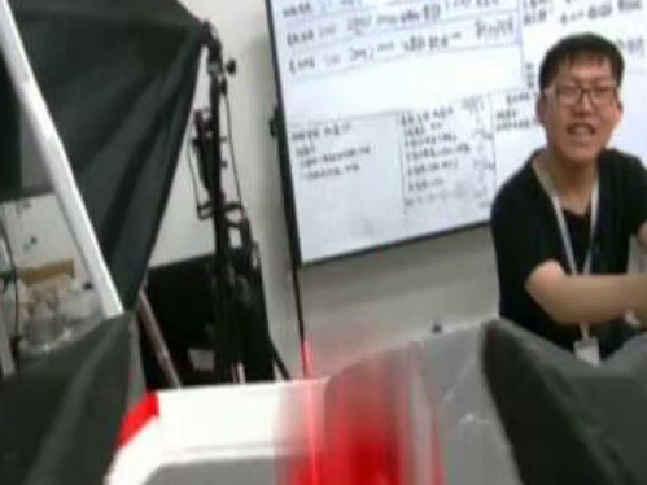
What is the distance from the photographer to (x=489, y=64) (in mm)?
2530

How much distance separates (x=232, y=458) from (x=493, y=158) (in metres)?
2.34

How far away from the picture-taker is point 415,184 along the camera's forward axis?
2.50 metres

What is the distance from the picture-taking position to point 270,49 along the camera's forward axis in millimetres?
2540

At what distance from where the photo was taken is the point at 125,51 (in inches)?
47.45

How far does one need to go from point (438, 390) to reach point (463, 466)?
38 millimetres

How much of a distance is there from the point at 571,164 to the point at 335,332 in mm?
1212

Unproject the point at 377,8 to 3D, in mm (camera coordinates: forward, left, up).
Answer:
(2472, -194, 648)

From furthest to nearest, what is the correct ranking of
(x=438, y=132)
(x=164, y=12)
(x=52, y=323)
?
(x=438, y=132) → (x=52, y=323) → (x=164, y=12)

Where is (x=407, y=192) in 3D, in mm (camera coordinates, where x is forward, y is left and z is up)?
(2495, -315, 137)

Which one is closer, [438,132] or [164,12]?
[164,12]

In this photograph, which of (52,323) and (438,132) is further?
(438,132)

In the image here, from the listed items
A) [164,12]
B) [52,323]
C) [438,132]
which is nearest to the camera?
[164,12]

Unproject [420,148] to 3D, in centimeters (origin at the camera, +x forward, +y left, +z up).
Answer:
(249.6, -36.2, 26.1)

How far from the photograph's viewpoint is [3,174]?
1.20 m

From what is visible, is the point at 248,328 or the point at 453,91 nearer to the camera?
the point at 248,328

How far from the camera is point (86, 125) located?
113.6 cm

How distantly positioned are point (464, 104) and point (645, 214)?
90.3 centimetres

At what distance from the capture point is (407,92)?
2488 millimetres

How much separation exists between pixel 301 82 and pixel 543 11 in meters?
0.94

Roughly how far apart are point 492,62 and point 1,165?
6.145 feet

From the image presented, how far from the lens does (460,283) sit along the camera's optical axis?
270.1cm

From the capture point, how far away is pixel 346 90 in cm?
245.7
